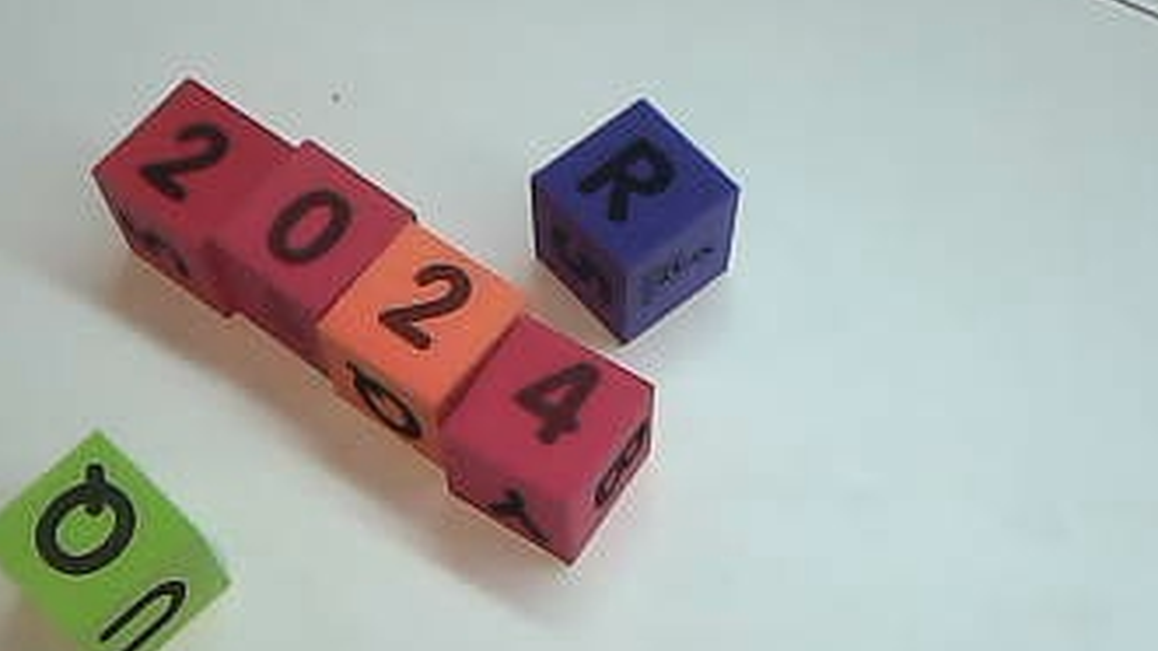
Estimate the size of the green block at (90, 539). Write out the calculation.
True size ≈ 6.5 cm
Opposite edges: (35, 482), (176, 627)
Size in the image = √((176 - 35)² + (627 - 482)²) = 202 px
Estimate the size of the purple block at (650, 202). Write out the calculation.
True size ≈ 6.3 cm
Opposite edges: (567, 281), (702, 153)
Size in the image = √((702 - 567)² + (281 - 153)²) = 186 px
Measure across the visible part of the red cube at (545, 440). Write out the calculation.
True size ≈ 6.2 cm
Opposite edges: (499, 517), (597, 355)
Size in the image = √((597 - 499)² + (517 - 355)²) = 189 px
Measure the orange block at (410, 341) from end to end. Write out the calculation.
True size ≈ 6.3 cm
Opposite edges: (365, 412), (465, 256)
Size in the image = √((465 - 365)² + (412 - 256)²) = 185 px
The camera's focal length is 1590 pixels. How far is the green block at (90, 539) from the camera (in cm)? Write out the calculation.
Depth = focal length × true size / size in the image = 1590 × 6.5 / 202 = 51.2 cm
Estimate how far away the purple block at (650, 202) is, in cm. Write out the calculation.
Depth = focal length × true size / size in the image = 1590 × 6.3 / 186 = 53.9 cm
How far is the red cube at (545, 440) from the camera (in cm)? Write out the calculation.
Depth = focal length × true size / size in the image = 1590 × 6.2 / 189 = 52.2 cm
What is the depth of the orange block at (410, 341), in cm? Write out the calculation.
Depth = focal length × true size / size in the image = 1590 × 6.3 / 185 = 54.1 cm
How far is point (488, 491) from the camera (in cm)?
52.3
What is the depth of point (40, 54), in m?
0.634
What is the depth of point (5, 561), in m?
0.489
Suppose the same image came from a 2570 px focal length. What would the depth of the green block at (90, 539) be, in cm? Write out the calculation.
Depth = focal length × true size / size in the image = 2570 × 6.5 / 202 = 82.7 cm
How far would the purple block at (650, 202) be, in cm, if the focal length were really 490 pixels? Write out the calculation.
Depth = focal length × true size / size in the image = 490 × 6.3 / 186 = 16.6 cm
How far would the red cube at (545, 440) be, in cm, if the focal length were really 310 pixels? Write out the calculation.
Depth = focal length × true size / size in the image = 310 × 6.2 / 189 = 10.2 cm
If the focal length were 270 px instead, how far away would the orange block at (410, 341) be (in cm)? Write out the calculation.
Depth = focal length × true size / size in the image = 270 × 6.3 / 185 = 9.2 cm
